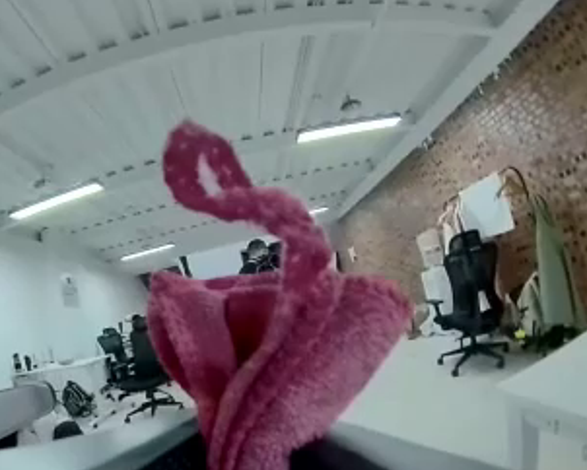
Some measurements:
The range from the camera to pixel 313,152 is 441 cm.
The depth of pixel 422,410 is 186 cm.
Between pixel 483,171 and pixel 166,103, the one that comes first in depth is pixel 166,103.
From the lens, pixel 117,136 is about 257 cm away.
